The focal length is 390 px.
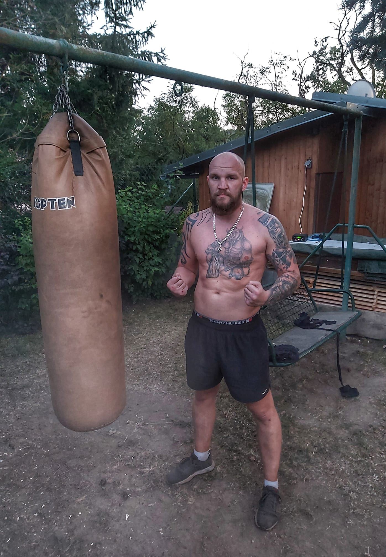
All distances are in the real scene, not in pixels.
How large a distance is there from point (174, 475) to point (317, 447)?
116cm

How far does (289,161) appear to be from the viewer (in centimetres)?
802

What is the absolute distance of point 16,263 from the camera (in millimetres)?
5602

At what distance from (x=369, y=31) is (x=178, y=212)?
62.1ft

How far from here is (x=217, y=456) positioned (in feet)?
9.73

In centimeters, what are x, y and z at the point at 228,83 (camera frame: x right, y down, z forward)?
(23, -125, 253)

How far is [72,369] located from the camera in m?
2.04

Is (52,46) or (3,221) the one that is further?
(3,221)

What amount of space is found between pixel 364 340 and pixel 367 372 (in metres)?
0.98

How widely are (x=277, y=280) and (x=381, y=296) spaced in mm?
3518

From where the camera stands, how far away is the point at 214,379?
2443 mm

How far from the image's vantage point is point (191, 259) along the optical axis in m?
2.52

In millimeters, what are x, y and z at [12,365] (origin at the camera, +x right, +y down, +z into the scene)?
(-2149, 1029, 4688)

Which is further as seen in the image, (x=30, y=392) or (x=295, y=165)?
(x=295, y=165)

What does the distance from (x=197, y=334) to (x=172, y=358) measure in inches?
99.9

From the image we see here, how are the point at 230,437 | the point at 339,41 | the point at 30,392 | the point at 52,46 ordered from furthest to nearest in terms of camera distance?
the point at 339,41 → the point at 30,392 → the point at 230,437 → the point at 52,46

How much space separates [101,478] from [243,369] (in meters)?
1.32

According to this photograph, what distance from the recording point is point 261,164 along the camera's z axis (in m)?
8.44

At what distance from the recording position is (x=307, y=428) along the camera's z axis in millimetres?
3311

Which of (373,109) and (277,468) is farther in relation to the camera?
(373,109)

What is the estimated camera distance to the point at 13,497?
8.39 feet

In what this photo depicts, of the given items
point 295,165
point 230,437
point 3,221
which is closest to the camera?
point 230,437

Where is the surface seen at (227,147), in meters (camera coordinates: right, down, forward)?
(0.73, -2.75, 8.27)
